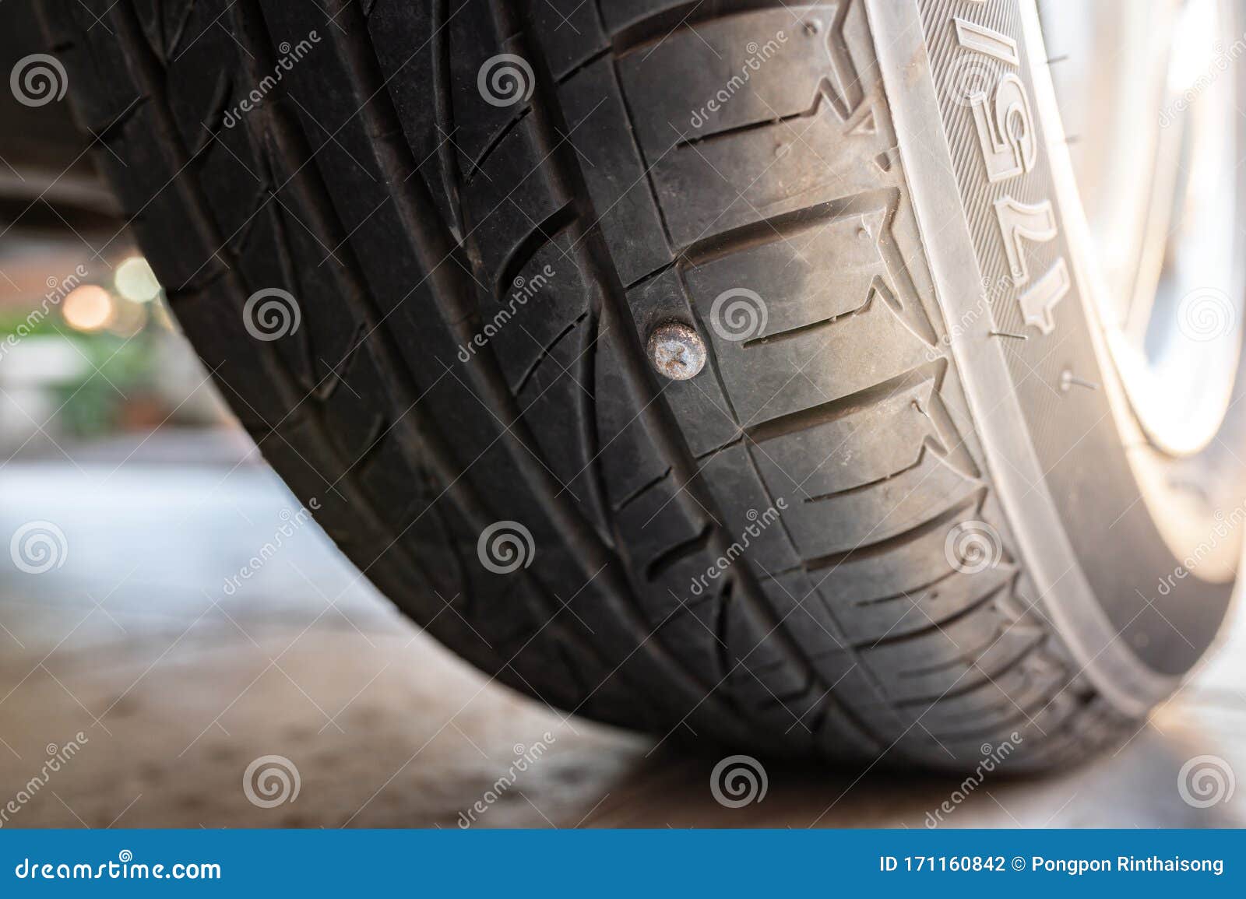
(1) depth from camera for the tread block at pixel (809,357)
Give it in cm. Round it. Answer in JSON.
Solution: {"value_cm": 23}
